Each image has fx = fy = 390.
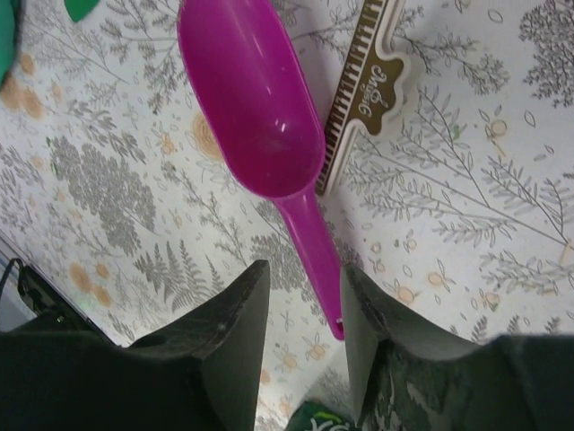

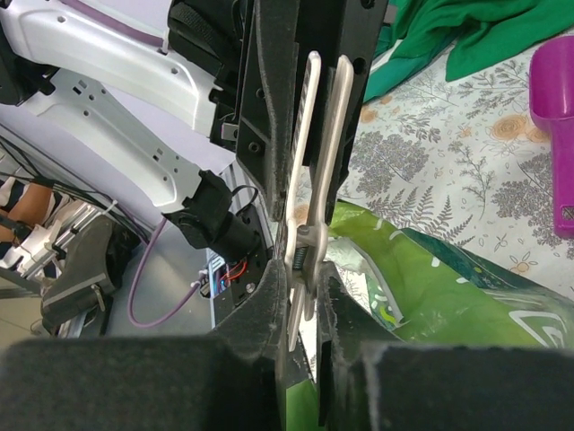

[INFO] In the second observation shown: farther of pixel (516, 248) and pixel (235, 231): pixel (235, 231)
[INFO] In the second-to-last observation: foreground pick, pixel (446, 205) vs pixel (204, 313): pixel (204, 313)
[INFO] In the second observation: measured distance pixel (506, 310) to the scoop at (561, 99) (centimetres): 36.1
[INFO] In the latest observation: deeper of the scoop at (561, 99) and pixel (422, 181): pixel (422, 181)
